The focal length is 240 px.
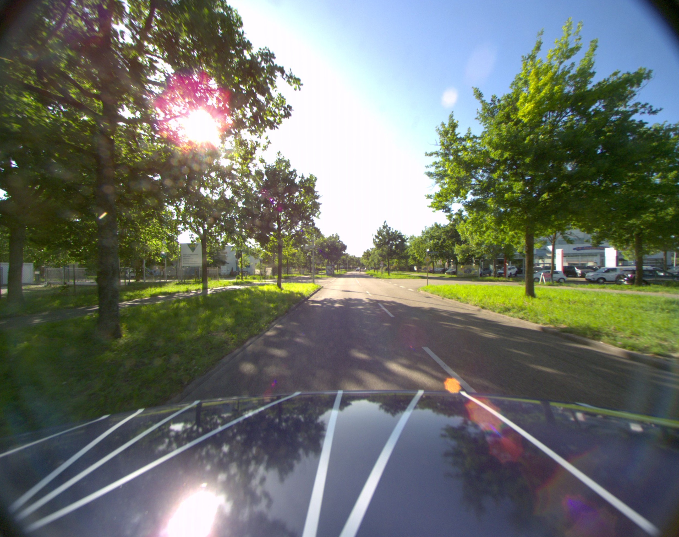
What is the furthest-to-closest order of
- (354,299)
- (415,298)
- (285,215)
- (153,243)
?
(153,243), (285,215), (415,298), (354,299)

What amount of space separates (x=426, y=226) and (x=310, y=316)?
50836mm

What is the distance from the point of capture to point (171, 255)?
3212 centimetres

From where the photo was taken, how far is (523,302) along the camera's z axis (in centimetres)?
1025

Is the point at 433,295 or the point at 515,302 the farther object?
the point at 433,295

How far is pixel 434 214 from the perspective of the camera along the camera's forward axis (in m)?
11.7

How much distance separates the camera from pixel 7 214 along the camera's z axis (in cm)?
1007

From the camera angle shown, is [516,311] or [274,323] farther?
[516,311]

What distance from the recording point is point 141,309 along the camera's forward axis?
8.59 m

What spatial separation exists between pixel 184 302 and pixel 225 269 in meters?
43.9

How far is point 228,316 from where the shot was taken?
771 centimetres

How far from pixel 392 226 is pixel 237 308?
4266 cm

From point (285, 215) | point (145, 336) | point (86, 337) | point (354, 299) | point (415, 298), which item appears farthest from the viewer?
point (285, 215)

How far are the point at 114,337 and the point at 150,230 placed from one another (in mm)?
15750

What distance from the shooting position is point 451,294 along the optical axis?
488 inches

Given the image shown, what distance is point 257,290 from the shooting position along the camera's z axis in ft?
53.6

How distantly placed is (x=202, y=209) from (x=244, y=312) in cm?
356

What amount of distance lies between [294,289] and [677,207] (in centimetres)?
2585

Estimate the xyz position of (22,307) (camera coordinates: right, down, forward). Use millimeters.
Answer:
(-11852, 1372, 8890)

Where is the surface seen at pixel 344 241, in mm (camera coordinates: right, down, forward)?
(1027, -8745, 70495)

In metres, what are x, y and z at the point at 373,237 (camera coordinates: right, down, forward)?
(6.57, -6.77, 48.30)

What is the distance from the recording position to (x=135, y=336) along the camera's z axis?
5428 mm
